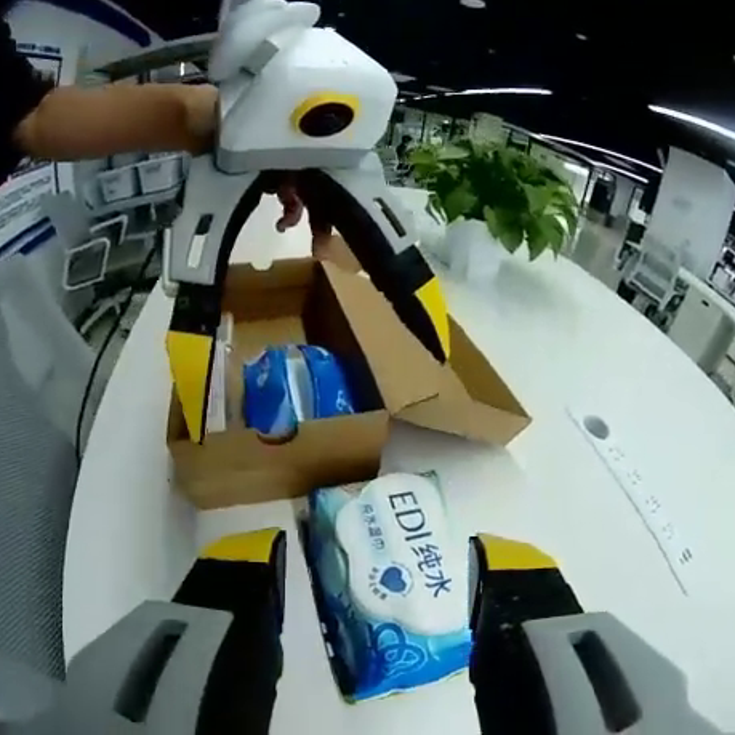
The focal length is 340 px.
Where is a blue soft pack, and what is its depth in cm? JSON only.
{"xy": [295, 383], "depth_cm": 27.5}
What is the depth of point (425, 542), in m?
0.180
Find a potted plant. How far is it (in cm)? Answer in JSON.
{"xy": [502, 199], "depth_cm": 53.8}
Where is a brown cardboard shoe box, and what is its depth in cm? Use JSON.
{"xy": [300, 301], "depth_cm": 46.2}
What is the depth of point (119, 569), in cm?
17.7
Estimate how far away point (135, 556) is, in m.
0.190
